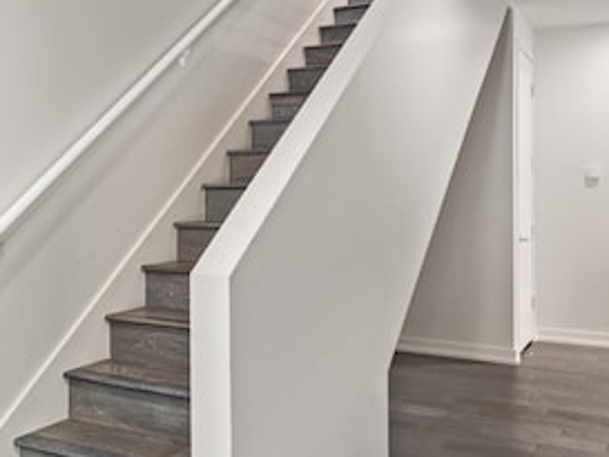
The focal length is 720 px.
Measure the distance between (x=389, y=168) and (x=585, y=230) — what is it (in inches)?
147

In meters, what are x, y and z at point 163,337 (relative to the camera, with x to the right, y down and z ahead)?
(-0.53, 0.41, 2.67)

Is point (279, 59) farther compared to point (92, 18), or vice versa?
point (279, 59)

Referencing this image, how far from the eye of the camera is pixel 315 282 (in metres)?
2.17

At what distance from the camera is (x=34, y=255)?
2.47 meters

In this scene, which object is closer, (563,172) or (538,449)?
(538,449)

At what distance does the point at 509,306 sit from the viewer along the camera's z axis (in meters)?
5.35

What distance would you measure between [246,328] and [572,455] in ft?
7.79

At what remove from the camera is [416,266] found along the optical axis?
124 inches

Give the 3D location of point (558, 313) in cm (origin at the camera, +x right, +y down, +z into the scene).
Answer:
(203, 67, 613)

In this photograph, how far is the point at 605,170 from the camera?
19.4 ft

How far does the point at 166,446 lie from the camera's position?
7.67ft

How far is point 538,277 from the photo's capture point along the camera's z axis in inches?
242

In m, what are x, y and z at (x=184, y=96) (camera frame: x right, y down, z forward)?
(-0.56, -0.61, 3.24)

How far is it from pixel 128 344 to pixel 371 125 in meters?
1.25

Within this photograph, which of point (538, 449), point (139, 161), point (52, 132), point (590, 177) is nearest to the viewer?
point (52, 132)

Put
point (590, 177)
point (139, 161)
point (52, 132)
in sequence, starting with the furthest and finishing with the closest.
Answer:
point (590, 177) → point (139, 161) → point (52, 132)

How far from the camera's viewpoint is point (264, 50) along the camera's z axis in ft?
12.8

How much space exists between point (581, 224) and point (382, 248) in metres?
3.78

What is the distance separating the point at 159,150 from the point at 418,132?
44.3 inches

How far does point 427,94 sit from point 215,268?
71.2 inches

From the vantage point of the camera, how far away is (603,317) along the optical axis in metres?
5.98

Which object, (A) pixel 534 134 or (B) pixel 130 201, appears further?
(A) pixel 534 134
